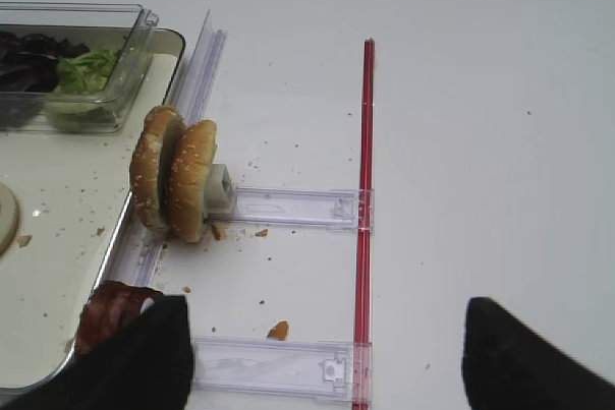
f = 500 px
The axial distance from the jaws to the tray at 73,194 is 29.3 centimetres.
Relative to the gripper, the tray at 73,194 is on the left.
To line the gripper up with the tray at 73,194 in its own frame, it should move 21.1 centimetres to the left and 7.8 centimetres down.
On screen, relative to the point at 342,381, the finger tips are higher.
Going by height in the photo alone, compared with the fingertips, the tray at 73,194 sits higher.
